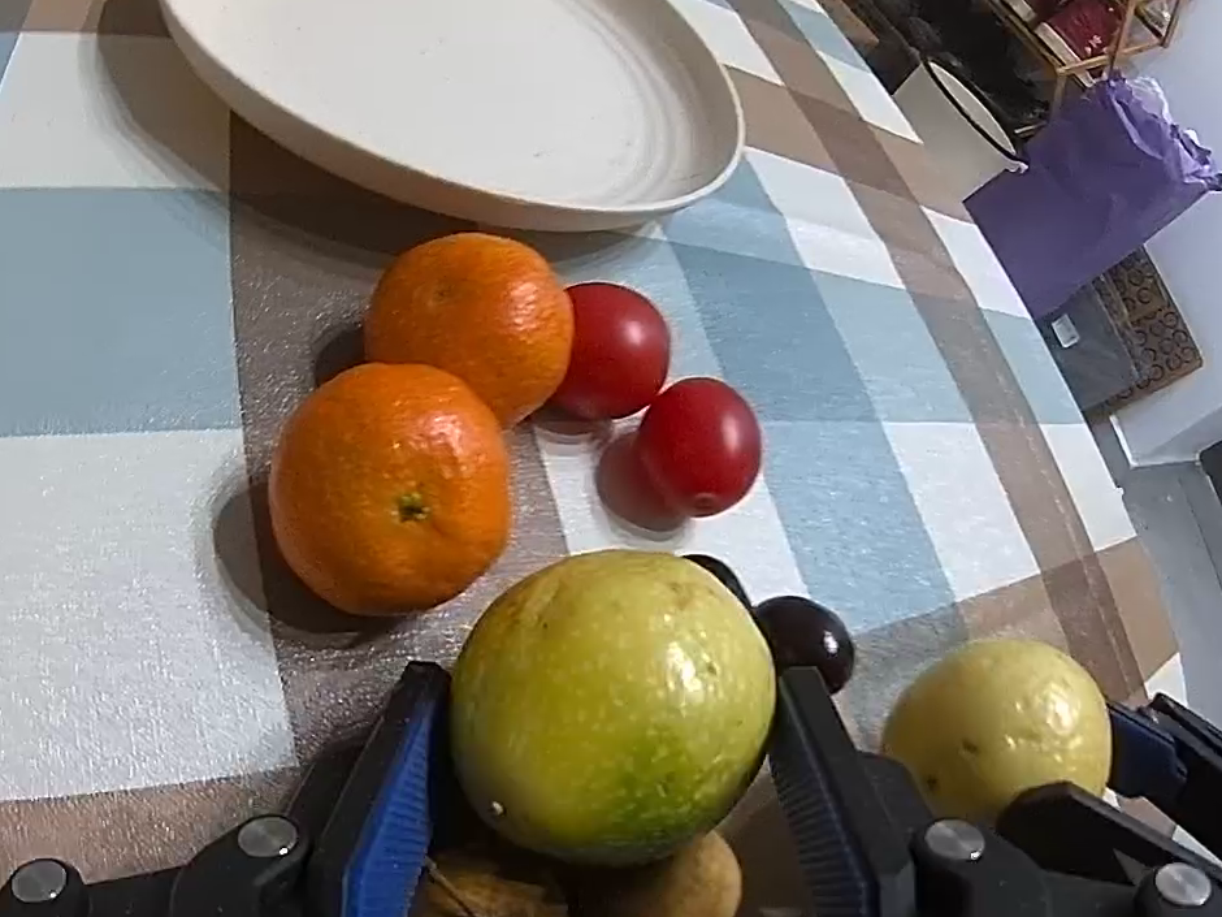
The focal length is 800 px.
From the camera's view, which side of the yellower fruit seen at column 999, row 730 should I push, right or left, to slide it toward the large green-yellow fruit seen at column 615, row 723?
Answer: right
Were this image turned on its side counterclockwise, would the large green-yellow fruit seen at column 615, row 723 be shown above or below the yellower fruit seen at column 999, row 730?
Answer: below
